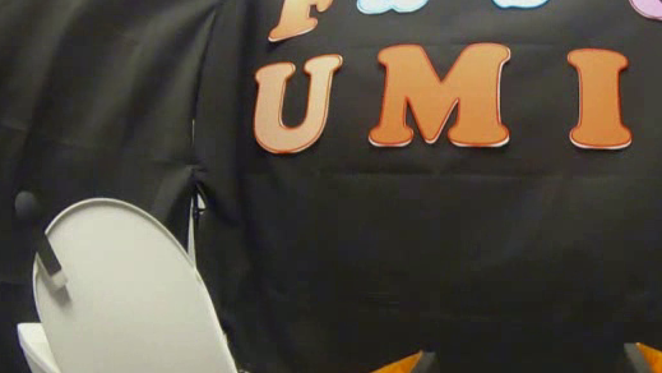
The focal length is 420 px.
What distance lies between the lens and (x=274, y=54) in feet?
4.72

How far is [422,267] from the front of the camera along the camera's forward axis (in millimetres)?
1066

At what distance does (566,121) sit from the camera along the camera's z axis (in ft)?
3.03

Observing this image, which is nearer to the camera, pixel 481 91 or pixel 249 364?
pixel 481 91

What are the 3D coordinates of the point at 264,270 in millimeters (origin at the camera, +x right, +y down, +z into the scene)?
(-240, 305, 1379)

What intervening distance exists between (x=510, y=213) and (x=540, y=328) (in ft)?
1.14

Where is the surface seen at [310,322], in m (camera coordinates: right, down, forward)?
(-0.096, 0.469, 1.261)

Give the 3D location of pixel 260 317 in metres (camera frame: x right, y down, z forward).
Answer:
(-0.285, 0.499, 1.409)

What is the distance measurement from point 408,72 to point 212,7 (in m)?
1.01

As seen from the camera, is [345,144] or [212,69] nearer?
[345,144]

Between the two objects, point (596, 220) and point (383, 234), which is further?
point (383, 234)

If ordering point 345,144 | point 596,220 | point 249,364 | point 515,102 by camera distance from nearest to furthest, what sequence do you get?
1. point 596,220
2. point 515,102
3. point 345,144
4. point 249,364

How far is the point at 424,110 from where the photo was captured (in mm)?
1108

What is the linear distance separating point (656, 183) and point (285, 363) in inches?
52.70

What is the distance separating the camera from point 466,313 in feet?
3.25

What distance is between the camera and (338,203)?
3.962ft

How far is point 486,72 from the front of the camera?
3.405 ft

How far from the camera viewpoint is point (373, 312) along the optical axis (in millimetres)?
1136

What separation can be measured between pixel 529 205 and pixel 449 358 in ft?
1.71

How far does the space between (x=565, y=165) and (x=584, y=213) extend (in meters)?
0.15

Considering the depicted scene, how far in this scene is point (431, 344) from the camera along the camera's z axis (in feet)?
3.39

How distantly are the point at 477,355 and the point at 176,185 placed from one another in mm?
1189

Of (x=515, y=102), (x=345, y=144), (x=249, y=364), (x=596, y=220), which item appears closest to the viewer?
(x=596, y=220)
